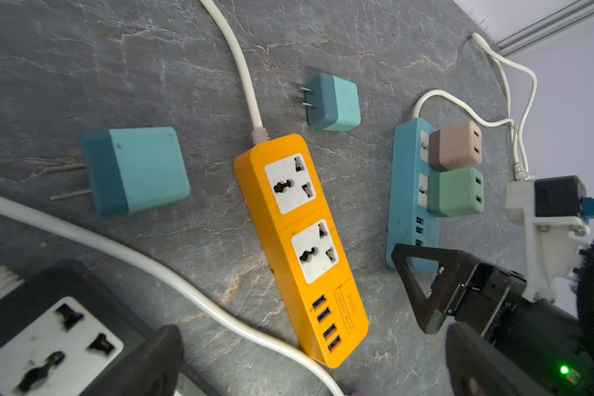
- If the blue power strip and the socket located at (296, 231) were both pushed leftward across the camera's view, which of the blue power strip or the socket would be in the lead?
- the socket
- To pass between the socket and the blue power strip without going around either, which side of the socket should the fingers skim past, right or left?
- right
- Working up from the photo's lower edge, would the socket be met later than the teal plug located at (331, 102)?
- no
- Sweeping your gaze down the frame from its upper edge, which would you notice first, the socket or the teal plug?
- the teal plug
